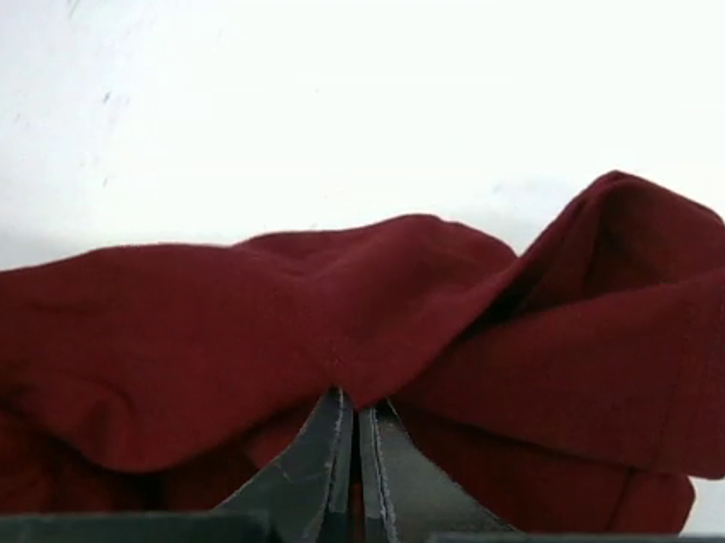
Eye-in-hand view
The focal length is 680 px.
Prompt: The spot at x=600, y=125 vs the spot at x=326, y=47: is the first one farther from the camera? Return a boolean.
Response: False

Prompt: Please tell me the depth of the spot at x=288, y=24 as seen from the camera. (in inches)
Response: Approx. 17.7in.

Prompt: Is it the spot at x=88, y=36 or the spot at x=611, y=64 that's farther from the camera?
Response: The spot at x=88, y=36.

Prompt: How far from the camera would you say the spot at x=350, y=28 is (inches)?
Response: Approx. 17.1in.

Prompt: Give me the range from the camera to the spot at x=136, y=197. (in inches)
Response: Approx. 17.8in.

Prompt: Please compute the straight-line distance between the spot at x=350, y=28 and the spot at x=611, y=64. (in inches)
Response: Approx. 6.3in.

